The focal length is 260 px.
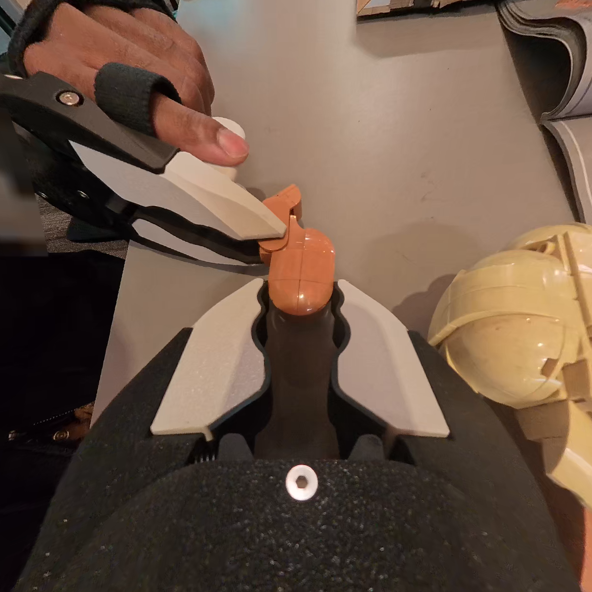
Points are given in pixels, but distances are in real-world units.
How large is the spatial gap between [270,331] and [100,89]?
0.134 m

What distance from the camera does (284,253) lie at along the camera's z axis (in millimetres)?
130

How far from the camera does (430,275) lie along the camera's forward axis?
16.0 centimetres

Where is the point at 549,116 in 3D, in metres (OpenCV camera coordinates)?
(0.167, -0.118, 0.172)

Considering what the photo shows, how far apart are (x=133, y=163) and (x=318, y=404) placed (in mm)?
143

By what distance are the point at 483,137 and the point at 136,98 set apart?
0.214 meters

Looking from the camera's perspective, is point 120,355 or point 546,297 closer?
point 546,297

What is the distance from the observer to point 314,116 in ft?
0.736

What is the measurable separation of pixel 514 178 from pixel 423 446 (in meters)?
0.195

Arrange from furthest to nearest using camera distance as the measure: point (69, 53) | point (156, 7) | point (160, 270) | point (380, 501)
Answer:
point (160, 270) → point (156, 7) → point (69, 53) → point (380, 501)

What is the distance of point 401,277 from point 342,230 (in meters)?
0.051

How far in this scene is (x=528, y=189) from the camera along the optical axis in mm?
167

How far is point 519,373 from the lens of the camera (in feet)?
0.214

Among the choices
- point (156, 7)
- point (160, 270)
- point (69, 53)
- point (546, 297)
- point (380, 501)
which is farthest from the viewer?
point (160, 270)

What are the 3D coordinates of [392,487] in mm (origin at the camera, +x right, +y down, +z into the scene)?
(18, 36, 48)

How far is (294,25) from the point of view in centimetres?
27.3

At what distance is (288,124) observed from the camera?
0.226 metres

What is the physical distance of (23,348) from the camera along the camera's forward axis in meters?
0.186

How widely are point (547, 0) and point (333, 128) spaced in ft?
0.644

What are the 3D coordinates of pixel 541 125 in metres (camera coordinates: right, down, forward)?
(0.170, -0.118, 0.181)

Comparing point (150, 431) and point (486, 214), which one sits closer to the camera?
point (150, 431)

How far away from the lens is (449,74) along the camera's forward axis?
212 mm

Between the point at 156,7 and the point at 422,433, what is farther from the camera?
the point at 156,7
